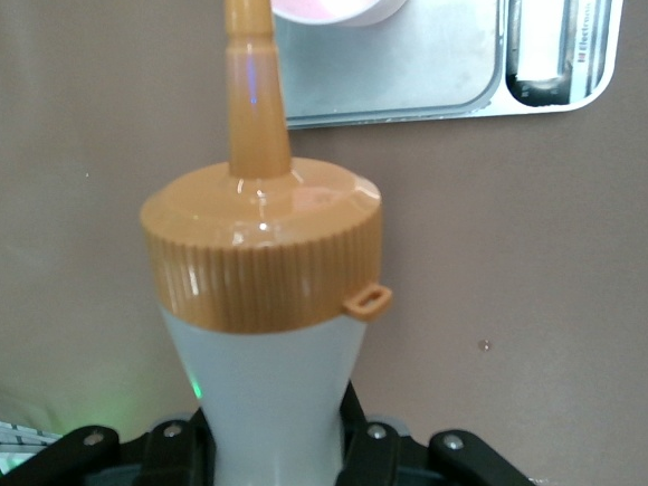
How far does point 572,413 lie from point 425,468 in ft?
0.863

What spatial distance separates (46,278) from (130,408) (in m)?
0.155

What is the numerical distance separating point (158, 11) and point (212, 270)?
29.6 cm

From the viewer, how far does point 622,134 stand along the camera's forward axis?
0.804 feet

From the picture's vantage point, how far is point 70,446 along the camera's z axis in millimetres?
105

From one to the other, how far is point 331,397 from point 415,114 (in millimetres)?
186

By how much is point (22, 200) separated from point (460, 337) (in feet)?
1.291

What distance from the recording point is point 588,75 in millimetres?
224

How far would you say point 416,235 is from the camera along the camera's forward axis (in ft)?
0.977

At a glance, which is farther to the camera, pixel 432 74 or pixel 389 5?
pixel 432 74

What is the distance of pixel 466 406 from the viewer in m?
0.332

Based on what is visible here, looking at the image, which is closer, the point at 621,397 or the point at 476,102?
the point at 476,102

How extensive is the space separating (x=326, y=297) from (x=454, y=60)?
0.194 meters

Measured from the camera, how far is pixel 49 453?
10.3 centimetres

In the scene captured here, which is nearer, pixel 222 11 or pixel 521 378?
pixel 222 11

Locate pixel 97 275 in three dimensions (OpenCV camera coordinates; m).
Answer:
(-0.207, 0.030, 0.390)

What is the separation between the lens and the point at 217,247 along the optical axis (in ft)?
0.213

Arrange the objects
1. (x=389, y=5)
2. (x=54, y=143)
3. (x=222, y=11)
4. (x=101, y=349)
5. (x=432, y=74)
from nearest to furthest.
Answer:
1. (x=389, y=5)
2. (x=432, y=74)
3. (x=222, y=11)
4. (x=54, y=143)
5. (x=101, y=349)

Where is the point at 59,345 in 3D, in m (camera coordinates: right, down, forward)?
(-0.272, 0.106, 0.439)

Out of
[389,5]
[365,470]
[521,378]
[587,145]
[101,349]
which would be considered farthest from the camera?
[101,349]

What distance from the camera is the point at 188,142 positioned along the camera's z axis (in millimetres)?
320

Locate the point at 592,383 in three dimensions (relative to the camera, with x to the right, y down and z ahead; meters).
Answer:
(0.186, 0.097, 0.300)

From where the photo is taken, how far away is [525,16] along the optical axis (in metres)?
0.221
